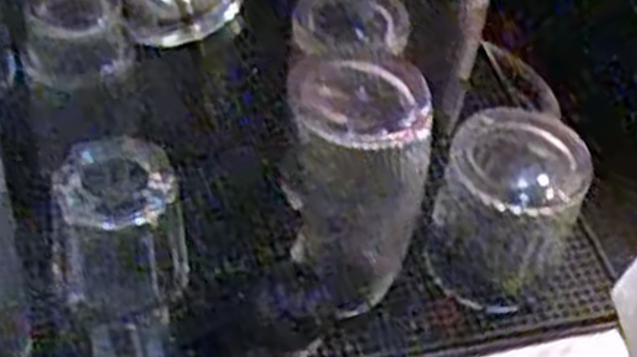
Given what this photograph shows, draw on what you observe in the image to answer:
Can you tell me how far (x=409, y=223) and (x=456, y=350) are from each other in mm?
81

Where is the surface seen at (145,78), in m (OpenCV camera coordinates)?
(-0.104, -0.060, 0.635)

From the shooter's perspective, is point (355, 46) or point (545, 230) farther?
point (545, 230)

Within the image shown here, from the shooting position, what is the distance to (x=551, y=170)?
625mm

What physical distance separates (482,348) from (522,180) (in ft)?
0.340

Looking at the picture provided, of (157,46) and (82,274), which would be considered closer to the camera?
(82,274)

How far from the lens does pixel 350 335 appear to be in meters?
0.617

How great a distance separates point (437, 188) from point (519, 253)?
6.6cm

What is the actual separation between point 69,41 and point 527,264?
302 millimetres

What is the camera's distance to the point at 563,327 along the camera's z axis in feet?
2.128

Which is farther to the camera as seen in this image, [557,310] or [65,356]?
[557,310]

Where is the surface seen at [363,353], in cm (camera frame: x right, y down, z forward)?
(2.6, 10.2, 61.9)

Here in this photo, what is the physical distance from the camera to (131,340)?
571 millimetres

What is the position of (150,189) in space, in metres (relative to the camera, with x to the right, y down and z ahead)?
(-0.082, 0.005, 0.517)

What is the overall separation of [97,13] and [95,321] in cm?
17.4

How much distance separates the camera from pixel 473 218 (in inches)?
24.97

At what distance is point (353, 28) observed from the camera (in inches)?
23.11

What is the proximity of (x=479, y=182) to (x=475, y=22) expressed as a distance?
137 mm

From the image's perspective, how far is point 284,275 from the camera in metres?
0.610

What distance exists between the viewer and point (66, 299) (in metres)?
0.554

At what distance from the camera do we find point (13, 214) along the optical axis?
509 mm
